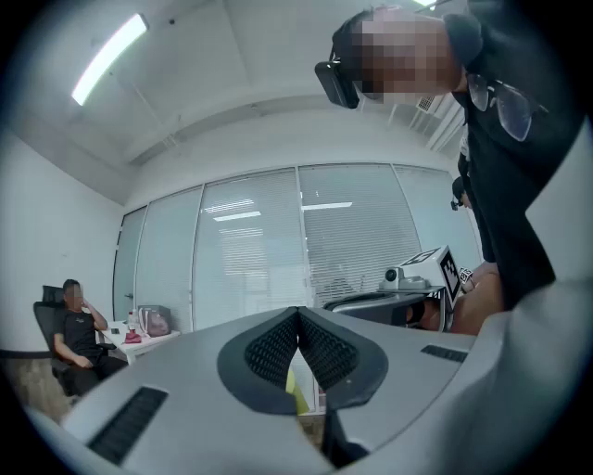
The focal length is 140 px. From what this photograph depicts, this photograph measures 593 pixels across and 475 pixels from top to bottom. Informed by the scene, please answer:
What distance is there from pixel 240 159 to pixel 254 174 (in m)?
0.343

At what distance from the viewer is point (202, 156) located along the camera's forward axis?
1552 mm

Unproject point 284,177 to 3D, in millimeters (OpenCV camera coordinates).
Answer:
(-123, -626, 1354)

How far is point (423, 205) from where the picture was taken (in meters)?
1.168

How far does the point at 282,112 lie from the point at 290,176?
131.3 cm

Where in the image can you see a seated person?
(80, 327)

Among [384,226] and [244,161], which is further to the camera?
[244,161]

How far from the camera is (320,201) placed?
124.6 centimetres

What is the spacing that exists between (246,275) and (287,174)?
1046 mm

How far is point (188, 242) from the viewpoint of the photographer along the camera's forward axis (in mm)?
1232

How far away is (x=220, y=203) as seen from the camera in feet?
4.371

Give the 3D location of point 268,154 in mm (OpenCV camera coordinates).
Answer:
(-329, -969, 1444)

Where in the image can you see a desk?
(147, 336)

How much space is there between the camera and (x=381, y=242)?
1106mm

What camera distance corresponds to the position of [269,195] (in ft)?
4.301

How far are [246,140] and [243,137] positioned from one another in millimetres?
95

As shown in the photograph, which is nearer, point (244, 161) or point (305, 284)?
point (305, 284)

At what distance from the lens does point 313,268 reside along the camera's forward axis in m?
1.092
